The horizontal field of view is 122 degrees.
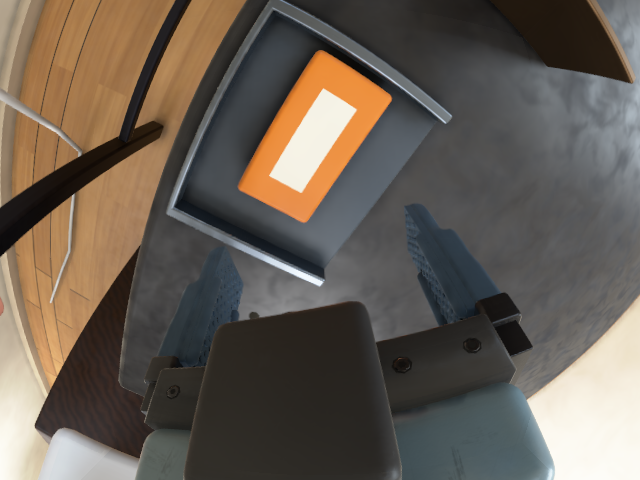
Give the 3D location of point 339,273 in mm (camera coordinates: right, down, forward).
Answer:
(15, 26, 235)

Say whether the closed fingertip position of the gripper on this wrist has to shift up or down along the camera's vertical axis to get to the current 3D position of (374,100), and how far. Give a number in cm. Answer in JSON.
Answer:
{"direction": "up", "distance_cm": 7.8}

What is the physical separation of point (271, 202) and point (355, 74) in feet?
0.285

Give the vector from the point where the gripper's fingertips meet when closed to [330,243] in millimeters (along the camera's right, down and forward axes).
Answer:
(8, -2, 52)

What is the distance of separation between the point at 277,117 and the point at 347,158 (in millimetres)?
45

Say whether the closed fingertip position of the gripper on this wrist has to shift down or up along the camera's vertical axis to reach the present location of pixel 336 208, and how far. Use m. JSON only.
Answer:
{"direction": "up", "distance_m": 0.025}

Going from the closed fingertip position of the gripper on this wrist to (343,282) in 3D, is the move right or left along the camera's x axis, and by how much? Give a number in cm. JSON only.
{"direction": "right", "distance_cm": 2.0}

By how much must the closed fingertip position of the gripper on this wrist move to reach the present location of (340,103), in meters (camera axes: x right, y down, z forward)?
(0.012, -0.075, -0.013)

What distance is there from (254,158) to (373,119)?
6.9cm

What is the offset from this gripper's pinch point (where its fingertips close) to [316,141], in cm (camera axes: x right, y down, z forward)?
(-0.1, -5.7, -0.2)

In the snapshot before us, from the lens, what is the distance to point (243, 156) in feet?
0.571

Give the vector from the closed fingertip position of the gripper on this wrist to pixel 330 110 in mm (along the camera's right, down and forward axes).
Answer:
(6, -72, -11)

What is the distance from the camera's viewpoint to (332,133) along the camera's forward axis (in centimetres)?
15.4

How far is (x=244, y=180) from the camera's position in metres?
0.166

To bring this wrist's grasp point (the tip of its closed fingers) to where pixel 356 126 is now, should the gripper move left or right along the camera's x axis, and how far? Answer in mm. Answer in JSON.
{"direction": "right", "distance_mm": 21}

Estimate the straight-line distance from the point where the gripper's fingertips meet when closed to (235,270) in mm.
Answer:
47

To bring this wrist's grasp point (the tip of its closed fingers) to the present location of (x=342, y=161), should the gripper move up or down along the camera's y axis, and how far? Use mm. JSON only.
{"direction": "up", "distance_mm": 48}

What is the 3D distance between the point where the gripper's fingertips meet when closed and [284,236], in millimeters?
53

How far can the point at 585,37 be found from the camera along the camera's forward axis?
0.087 metres

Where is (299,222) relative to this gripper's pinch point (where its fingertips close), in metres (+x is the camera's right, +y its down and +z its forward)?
(-0.013, -0.016, 0.042)
